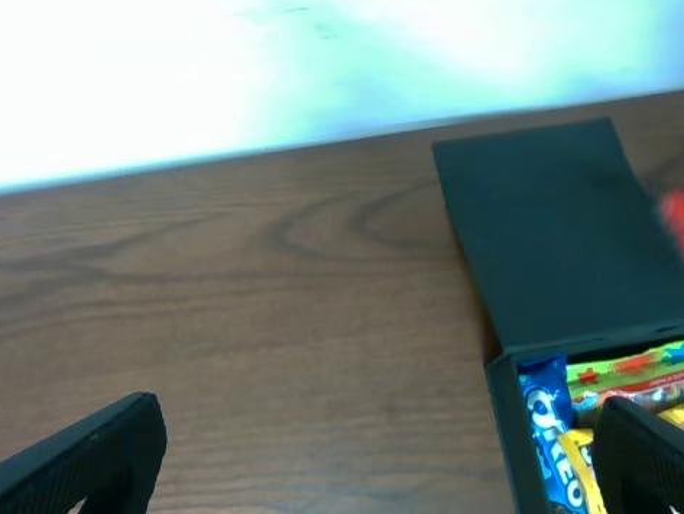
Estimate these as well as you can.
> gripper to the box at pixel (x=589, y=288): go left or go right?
Right
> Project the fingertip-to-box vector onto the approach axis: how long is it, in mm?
261mm
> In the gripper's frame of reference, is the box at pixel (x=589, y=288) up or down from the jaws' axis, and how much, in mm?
122mm down
